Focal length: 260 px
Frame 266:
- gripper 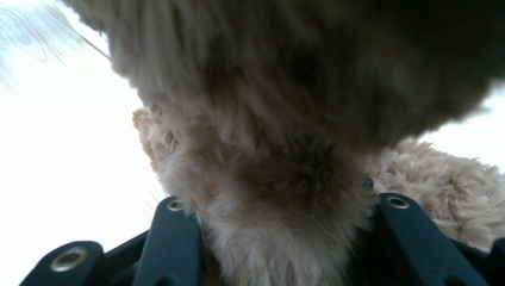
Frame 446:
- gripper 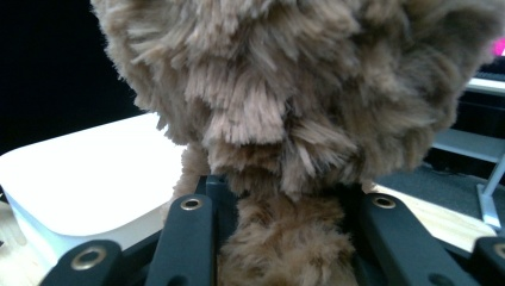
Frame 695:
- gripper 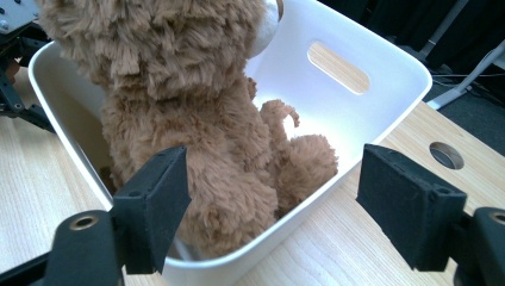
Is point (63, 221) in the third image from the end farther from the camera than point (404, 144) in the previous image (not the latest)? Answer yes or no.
Yes.
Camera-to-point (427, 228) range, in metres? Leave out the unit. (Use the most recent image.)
0.065
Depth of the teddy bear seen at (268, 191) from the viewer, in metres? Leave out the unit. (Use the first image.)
0.068
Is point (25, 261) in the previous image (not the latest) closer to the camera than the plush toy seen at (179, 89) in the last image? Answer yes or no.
No.
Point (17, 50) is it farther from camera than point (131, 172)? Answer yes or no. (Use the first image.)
Yes.
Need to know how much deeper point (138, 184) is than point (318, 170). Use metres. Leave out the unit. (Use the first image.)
0.110
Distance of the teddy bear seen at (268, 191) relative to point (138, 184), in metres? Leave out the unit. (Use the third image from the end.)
0.139
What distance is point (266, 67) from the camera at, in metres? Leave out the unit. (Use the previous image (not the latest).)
0.056
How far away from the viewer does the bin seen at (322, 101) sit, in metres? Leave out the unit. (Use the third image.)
0.315
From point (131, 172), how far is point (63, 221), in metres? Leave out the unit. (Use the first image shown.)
0.049
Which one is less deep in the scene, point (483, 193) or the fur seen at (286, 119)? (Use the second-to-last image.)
fur seen at (286, 119)
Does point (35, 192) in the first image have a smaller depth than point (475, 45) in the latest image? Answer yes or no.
Yes.
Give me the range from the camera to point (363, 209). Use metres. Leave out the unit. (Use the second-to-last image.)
0.069
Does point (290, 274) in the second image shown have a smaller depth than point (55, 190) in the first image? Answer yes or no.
Yes.
